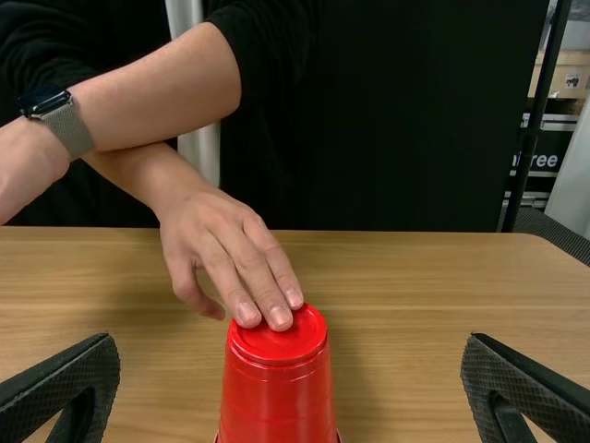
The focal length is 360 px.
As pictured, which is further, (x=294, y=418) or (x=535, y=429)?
(x=535, y=429)

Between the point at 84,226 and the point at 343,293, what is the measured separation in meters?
0.495

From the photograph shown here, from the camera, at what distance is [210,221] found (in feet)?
0.884

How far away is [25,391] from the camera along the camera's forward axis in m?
0.063

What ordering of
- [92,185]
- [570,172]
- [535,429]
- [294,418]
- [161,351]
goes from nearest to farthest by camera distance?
[294,418] → [535,429] → [161,351] → [92,185] → [570,172]

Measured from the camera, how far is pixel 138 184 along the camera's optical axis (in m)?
0.322

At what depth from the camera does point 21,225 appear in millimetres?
647

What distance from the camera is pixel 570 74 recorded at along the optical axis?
73.33 inches

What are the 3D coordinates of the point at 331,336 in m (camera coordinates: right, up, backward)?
(0.039, -0.124, -0.385)

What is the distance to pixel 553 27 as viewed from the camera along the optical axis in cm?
85.6

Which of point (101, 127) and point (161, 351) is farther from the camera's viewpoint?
point (161, 351)

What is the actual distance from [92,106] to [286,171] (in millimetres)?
397

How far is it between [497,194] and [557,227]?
3.517 ft

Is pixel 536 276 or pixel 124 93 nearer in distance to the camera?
pixel 124 93

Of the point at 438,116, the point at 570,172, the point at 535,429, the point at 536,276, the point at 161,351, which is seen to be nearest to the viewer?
the point at 535,429

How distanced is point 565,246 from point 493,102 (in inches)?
40.20

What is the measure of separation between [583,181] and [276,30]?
6.712 ft

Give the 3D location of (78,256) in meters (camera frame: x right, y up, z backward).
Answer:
(-0.330, -0.053, -0.535)

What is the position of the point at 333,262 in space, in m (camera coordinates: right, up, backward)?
(0.057, -0.061, -0.535)

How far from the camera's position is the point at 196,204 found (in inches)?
11.20

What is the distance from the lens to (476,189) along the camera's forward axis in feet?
2.708

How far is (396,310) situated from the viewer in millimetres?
431

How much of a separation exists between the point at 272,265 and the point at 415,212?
639mm
